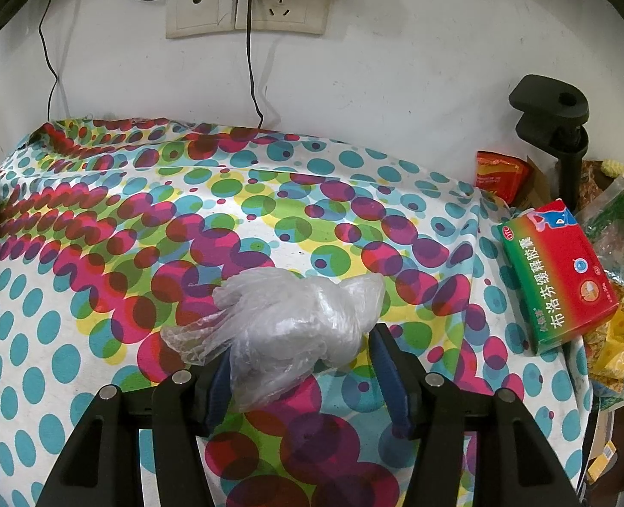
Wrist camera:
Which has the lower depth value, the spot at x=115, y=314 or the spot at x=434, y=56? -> The spot at x=115, y=314.
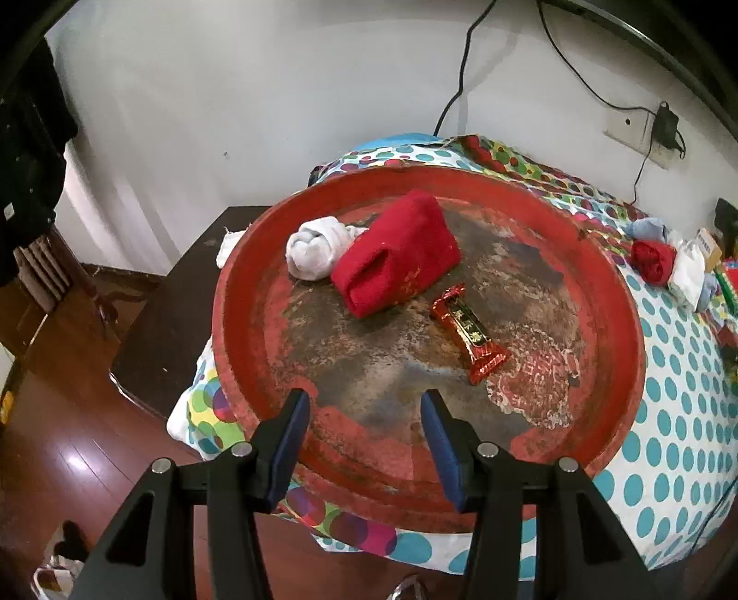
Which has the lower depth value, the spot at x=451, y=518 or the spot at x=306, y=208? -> The spot at x=451, y=518.
